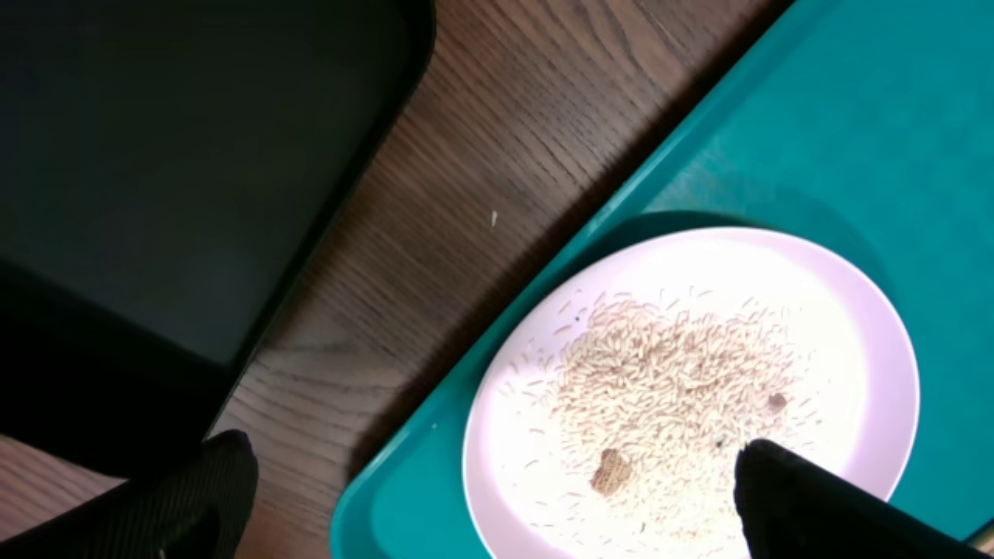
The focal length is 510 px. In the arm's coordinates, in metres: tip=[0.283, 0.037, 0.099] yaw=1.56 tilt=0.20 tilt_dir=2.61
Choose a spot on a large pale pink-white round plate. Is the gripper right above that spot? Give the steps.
Large pale pink-white round plate: at (733, 263)
Where the gripper would land: (471, 290)
Offset right in the picture ≈ 0.098 m
Offset up in the picture ≈ 0.014 m
Picture right, in the arm's axes = (cos(yaw), sin(yaw)) = (cos(1.56), sin(1.56)) = (0.011, 1.000)
Picture up, in the arm's axes = (-sin(yaw), cos(yaw)) = (-1.000, 0.011)
Move = offset right × picture right + offset up × picture up = 0.098 × (0.011, 1.000) + 0.014 × (-1.000, 0.011) = (-0.013, 0.098) m
New position = tip + move = (0.283, 0.037) + (-0.013, 0.098) = (0.270, 0.135) m
Distance to move = √((-0.013)² + 0.098²) = 0.099 m
Lined up (within 0.02 m)? 0.099 ≥ 0.02, so no
